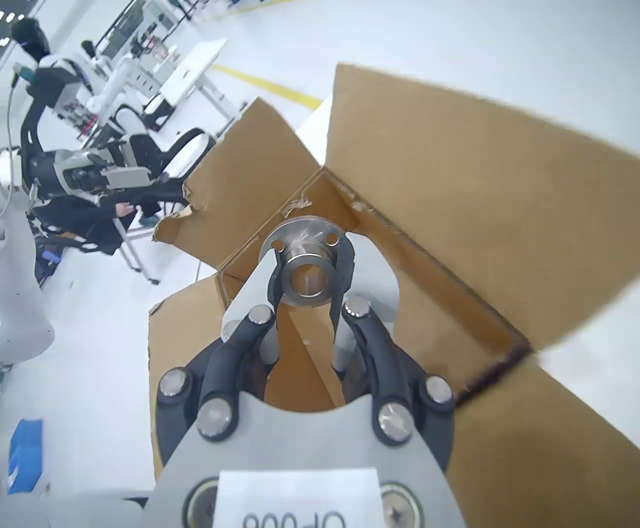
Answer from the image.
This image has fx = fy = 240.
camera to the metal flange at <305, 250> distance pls Depth: 12.0 centimeters.
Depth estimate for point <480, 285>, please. 17.3 centimeters from the camera.
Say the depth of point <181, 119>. The depth is 344.5 centimeters.
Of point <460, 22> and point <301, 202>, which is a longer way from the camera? The more distant is point <460, 22>.
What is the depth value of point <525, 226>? Roughly 13.8 centimeters from the viewpoint.
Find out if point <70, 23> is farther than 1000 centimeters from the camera no
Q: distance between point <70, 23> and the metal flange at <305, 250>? Estimated: 762.1 centimeters.
